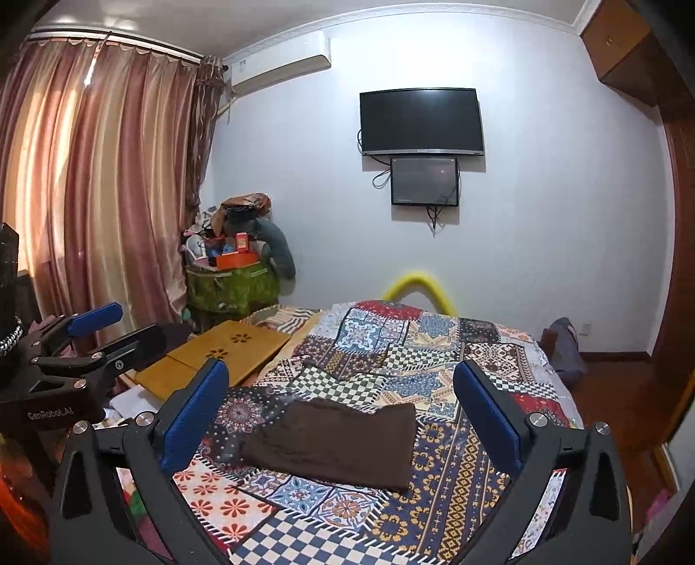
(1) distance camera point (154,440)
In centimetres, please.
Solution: 5.9 centimetres
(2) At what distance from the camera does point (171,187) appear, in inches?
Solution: 62.9 inches
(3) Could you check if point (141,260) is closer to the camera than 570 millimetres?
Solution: no
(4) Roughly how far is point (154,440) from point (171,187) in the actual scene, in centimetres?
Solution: 209.2 centimetres
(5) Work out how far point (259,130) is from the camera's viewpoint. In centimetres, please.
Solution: 174.1 centimetres
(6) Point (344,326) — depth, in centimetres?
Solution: 89.6 centimetres
